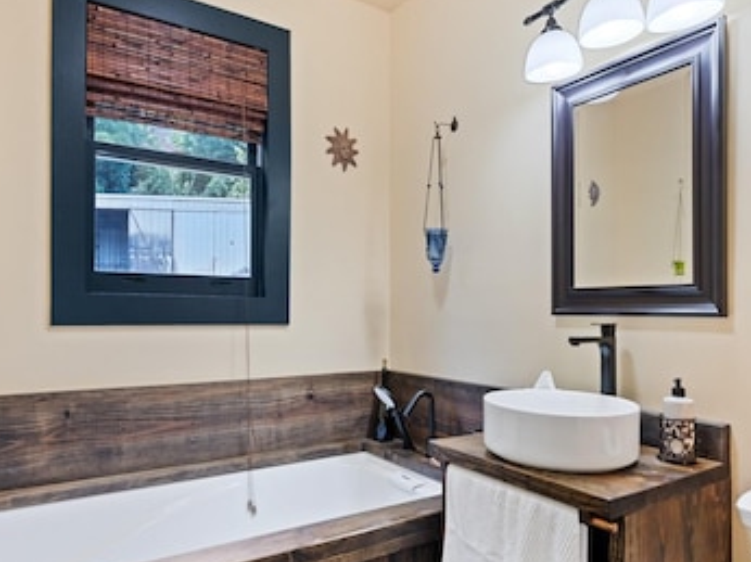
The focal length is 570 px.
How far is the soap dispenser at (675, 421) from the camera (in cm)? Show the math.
Opposite edges: (677, 377), (677, 465)
Actual size ≈ 22.4 cm
Size in the image = 465 - 377 = 88 px
Depth = focal length · actual size / size in the image = 570 · 22.4 / 88 = 145.1 cm
